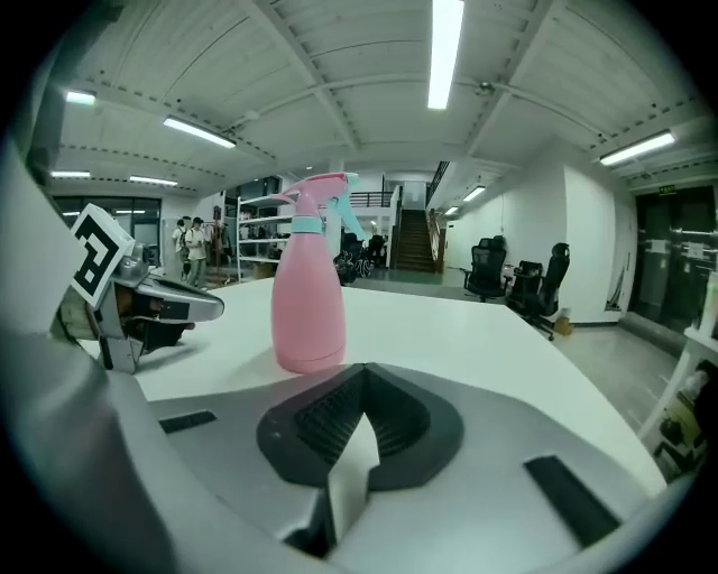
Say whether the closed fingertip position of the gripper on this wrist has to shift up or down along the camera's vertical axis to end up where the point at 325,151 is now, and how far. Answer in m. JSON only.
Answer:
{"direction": "up", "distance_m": 2.619}

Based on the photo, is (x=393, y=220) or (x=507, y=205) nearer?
(x=507, y=205)

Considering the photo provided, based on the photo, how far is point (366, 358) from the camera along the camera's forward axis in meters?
0.209

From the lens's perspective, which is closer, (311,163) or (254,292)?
(254,292)

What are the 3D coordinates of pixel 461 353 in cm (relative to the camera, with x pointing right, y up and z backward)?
(14.0, -10.2, -21.0)

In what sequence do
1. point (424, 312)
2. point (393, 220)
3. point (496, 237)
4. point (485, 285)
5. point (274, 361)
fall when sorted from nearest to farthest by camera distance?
1. point (274, 361)
2. point (424, 312)
3. point (485, 285)
4. point (496, 237)
5. point (393, 220)

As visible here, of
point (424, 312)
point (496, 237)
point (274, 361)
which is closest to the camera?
point (274, 361)

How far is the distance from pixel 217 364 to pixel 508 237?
14.381ft

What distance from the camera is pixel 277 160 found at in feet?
9.877

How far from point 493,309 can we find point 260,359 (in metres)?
0.495

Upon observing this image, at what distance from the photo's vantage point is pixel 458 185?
381.1 cm

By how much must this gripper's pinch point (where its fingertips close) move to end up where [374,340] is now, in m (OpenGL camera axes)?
(0.024, -0.037, -0.145)

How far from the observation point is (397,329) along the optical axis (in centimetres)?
28.9

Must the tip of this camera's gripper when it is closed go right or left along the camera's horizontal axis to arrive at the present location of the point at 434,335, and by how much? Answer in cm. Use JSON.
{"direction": "right", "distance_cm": 12.7}

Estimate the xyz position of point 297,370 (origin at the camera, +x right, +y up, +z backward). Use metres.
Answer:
(-0.074, -0.101, -0.172)

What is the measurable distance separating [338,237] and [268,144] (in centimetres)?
226.3

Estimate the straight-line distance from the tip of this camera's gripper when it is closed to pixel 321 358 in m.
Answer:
0.085

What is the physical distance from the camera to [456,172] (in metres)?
3.153

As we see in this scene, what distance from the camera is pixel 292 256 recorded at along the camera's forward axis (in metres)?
0.164

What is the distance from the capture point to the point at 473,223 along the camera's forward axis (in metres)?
4.214

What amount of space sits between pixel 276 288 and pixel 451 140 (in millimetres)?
3599

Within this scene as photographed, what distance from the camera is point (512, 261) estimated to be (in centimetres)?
279.4

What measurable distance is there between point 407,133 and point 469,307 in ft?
10.550

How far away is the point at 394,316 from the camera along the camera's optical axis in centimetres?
33.9

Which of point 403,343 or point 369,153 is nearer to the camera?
point 403,343

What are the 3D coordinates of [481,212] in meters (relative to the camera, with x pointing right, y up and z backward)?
(3.192, 1.863, -3.826)

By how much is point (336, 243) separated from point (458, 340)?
3063mm
